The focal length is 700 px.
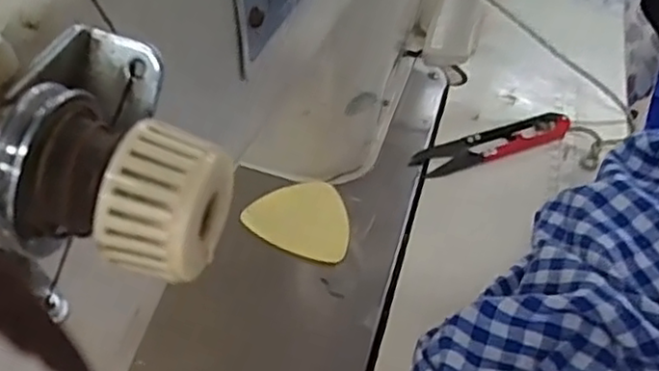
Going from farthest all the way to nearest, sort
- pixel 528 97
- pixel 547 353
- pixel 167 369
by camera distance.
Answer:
pixel 528 97 > pixel 167 369 > pixel 547 353

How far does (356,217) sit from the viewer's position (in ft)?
1.198

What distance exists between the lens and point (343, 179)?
38.1 cm

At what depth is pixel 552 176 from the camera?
41.5 centimetres

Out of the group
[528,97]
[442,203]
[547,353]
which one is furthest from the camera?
[528,97]

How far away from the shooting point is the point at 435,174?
1.313 ft

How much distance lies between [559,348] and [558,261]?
0.038 meters

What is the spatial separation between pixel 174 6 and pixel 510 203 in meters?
0.305

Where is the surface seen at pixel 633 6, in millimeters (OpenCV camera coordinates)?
(266, -157, 633)

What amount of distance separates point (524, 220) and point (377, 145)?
0.303 feet

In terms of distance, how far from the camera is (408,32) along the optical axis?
0.501 meters

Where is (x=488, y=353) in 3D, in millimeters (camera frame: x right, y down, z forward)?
(60, 63, 263)

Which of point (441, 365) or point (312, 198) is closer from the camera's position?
point (441, 365)

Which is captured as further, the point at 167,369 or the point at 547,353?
the point at 167,369

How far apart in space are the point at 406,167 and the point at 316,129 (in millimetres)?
69

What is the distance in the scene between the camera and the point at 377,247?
35.3 centimetres

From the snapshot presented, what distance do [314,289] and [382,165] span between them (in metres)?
0.095

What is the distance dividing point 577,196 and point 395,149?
0.403ft

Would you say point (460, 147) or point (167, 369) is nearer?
point (167, 369)

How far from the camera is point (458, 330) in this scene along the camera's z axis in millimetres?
267

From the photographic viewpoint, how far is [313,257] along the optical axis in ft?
1.113

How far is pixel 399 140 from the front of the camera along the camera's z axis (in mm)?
413

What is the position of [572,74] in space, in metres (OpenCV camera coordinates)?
(0.157, -0.071, 0.463)
